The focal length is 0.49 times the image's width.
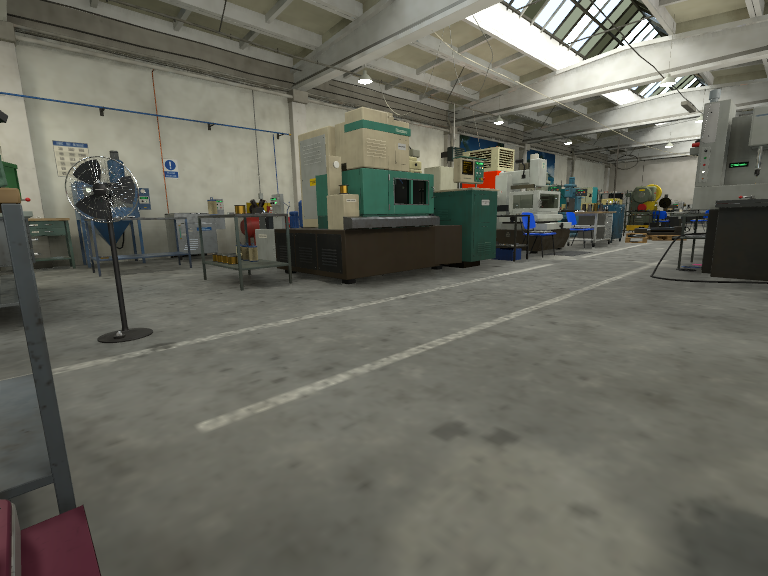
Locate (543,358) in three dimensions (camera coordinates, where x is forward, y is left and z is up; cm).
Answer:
(214.0, -87.8, -38.8)

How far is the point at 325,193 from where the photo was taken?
4.98 meters

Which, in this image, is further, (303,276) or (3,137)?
(3,137)

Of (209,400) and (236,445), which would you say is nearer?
(236,445)

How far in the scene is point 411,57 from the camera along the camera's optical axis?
406.16 inches

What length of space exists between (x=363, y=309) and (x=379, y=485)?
7.417 feet

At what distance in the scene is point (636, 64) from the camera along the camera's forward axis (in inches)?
390.26

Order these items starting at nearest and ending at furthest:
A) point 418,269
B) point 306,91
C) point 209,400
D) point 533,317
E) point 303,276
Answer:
point 209,400 → point 533,317 → point 303,276 → point 418,269 → point 306,91

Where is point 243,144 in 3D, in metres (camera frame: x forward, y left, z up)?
(9.357, 3.379, 3.452)

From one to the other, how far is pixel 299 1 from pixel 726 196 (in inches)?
310.74

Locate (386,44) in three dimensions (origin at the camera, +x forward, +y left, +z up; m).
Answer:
(7.381, -0.047, 4.620)

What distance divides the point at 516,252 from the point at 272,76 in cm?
735.1

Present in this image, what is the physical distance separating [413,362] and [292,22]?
8.92 metres

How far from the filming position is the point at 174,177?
841.8 centimetres

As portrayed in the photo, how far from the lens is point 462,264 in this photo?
19.357 feet

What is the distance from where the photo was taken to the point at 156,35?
781.9 centimetres

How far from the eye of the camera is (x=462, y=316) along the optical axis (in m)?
3.07

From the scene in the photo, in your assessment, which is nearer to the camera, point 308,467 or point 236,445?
point 308,467

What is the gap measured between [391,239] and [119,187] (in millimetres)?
3027

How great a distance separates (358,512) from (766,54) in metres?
12.14

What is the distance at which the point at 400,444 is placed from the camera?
1357 millimetres

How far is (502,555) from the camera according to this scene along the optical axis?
0.91 metres

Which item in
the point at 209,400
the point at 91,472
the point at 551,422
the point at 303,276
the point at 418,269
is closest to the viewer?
the point at 91,472
